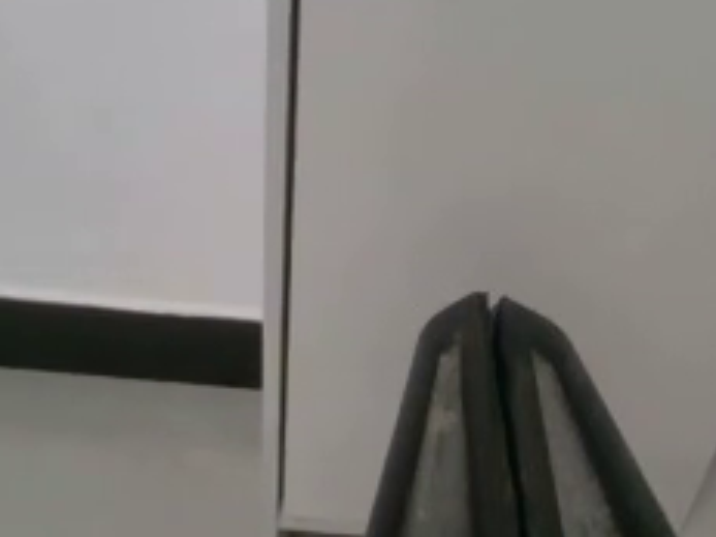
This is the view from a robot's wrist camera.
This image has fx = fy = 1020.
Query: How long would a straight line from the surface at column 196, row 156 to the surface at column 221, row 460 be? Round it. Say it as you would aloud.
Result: Twenty-seven centimetres
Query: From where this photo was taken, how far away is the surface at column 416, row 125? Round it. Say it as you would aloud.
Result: Forty-eight centimetres
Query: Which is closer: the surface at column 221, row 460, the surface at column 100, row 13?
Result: The surface at column 100, row 13
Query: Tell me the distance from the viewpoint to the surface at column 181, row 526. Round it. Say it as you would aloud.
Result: Eighty-five centimetres
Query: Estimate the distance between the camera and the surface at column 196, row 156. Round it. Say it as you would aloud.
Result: Eighty-five centimetres
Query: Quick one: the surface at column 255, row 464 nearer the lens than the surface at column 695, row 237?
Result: No
